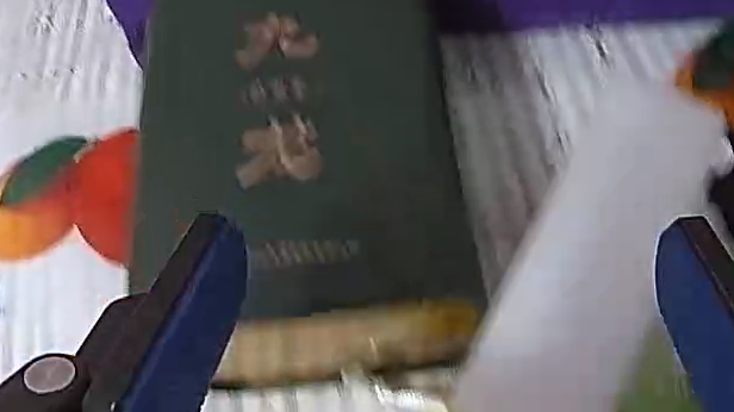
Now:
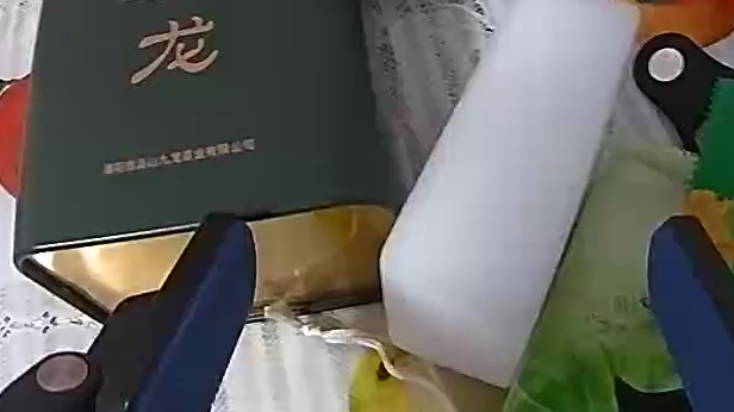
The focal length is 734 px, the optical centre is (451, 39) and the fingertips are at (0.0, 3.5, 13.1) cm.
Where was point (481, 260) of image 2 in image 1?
[546, 342]
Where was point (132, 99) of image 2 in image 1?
[237, 193]
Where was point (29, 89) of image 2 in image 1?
[127, 165]
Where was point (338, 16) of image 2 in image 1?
[429, 122]
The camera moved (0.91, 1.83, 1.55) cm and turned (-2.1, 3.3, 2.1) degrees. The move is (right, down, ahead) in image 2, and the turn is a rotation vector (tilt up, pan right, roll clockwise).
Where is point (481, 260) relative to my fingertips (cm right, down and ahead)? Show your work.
Same point in image 1: (546, 342)
Lens distortion: too large to triangulate
Depth by eye ≈ 11.7 cm
Right of the camera = (x - centre x) × depth / focal length = (481 - 451) × 11.7 / 734 = 0.5 cm
Down from the camera = (y - centre y) × depth / focal length = (260 - 39) × 11.7 / 734 = 3.5 cm
From the fingertips = (right, down, depth) - fingertips = (0.5, 3.5, 11.7) - (0.0, 3.5, 13.1) = (0.5, 0.0, -1.4) cm
Would the fingertips close on that exact spot? yes
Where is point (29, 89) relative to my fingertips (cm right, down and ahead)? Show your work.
Same point in image 1: (127, 165)
Lens distortion: too large to triangulate
Depth by eye ≈ 14.3 cm
Right of the camera ≈ -9.4 cm
Down from the camera ≈ 1.1 cm
From the fingertips = (right, down, depth) - fingertips = (-9.4, 1.1, 14.3) - (0.0, 3.5, 13.1) = (-9.4, -2.4, 1.2) cm
Would the fingertips close on that exact spot? no
